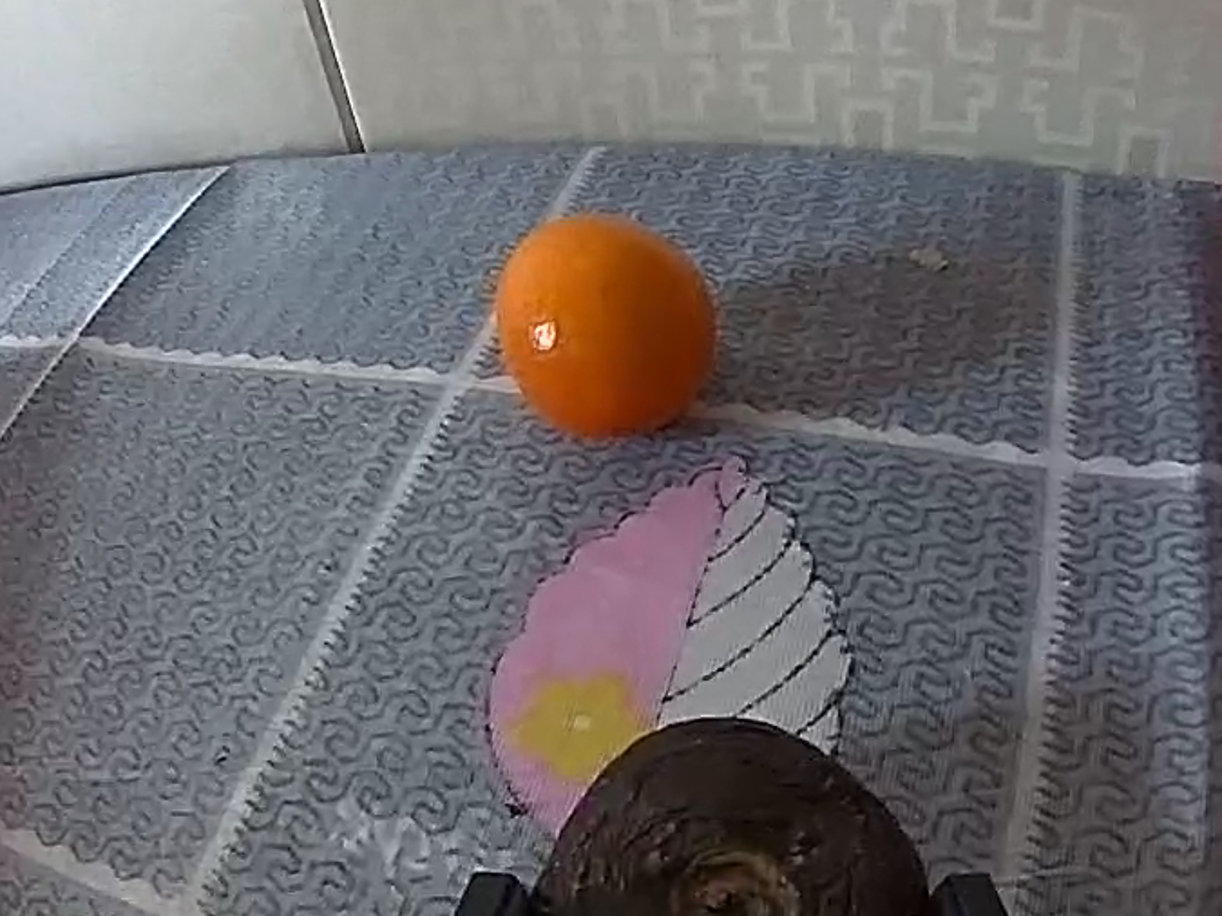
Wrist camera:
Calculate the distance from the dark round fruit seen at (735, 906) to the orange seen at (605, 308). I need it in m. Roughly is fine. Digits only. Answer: 0.09
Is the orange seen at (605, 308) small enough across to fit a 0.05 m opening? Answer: yep
